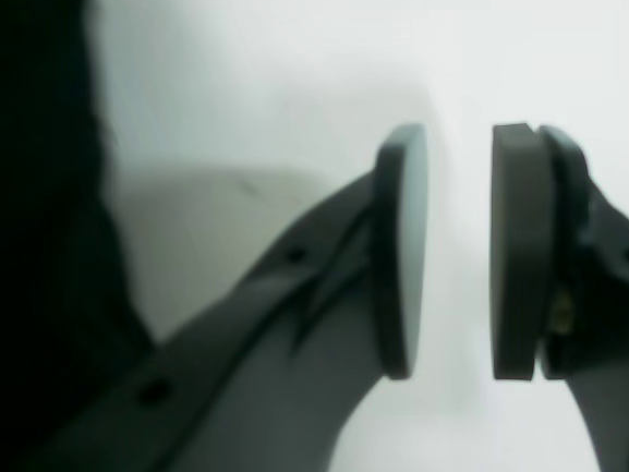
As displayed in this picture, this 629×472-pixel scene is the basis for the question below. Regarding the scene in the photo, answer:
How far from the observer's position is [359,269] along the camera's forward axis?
0.286 ft

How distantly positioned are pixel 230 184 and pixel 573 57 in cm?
9.4

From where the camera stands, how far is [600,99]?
0.464ft

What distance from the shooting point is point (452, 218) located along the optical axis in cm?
14.5

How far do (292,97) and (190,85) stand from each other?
25 mm

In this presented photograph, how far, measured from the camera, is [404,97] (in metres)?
0.151

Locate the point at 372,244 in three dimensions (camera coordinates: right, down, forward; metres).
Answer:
(0.009, 0.001, 0.090)

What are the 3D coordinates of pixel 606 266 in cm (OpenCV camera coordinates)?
(4.0, 0.4, 7.5)

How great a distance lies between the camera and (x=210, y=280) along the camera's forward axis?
0.504 feet

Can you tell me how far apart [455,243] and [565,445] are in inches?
2.18

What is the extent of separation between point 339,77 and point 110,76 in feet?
0.185

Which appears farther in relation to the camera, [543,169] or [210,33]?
[210,33]

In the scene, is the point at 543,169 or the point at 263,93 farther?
the point at 263,93

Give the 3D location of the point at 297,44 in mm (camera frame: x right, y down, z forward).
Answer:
(-4, -50, 157)

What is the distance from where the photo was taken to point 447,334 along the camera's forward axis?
14.3 cm

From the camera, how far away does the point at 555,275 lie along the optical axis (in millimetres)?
86

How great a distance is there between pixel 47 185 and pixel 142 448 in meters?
0.112

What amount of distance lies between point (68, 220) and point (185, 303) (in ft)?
0.109

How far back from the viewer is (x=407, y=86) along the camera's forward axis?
0.151 metres

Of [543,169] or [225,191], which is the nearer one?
[543,169]

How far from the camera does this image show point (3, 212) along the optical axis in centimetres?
15.8
